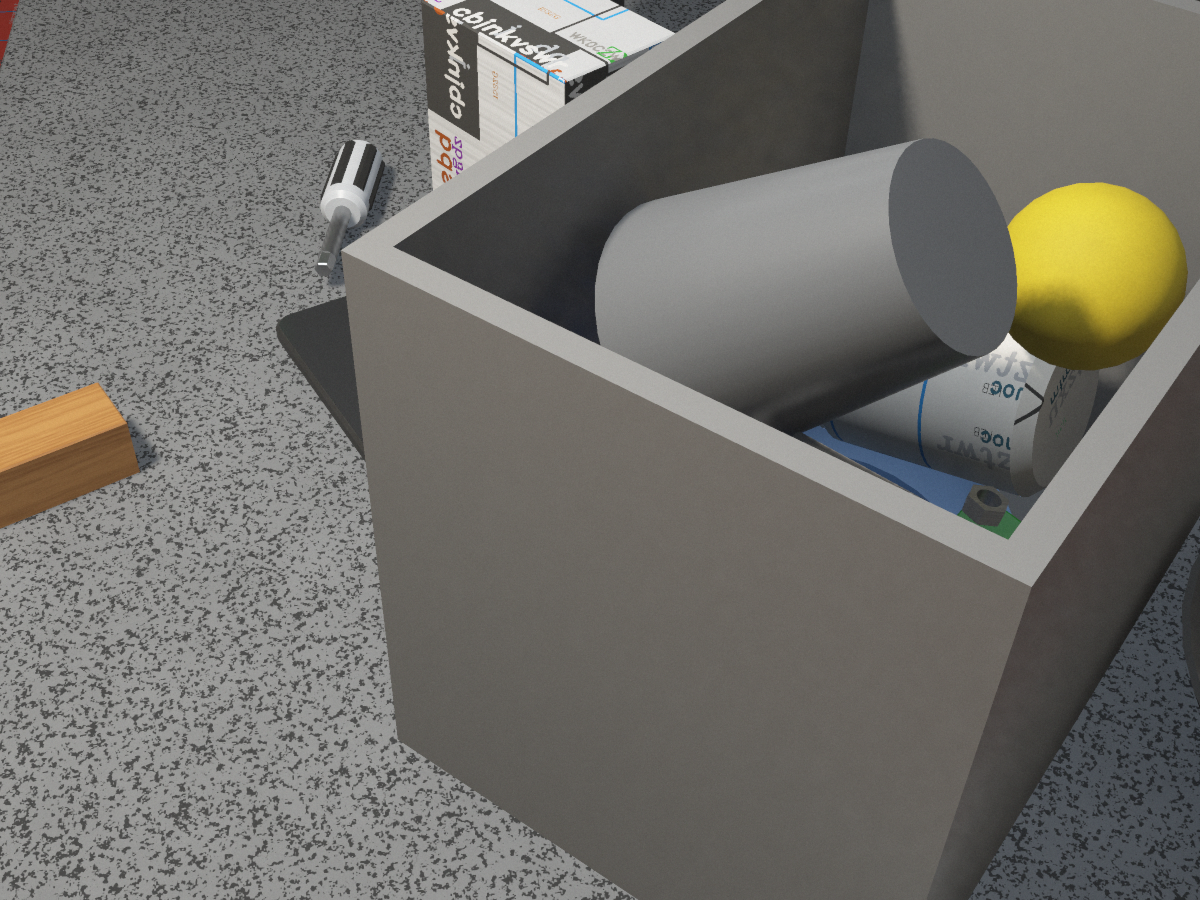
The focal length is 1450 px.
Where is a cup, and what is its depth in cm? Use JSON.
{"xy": [813, 283], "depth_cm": 40.5}
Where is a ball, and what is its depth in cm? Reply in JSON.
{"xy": [1094, 275], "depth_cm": 47.4}
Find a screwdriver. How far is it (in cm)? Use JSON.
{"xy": [348, 196], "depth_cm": 76.6}
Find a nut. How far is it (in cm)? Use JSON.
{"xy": [985, 505], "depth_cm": 47.8}
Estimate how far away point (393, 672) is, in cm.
51.2
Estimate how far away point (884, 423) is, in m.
0.566
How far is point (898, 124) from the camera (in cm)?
60.8
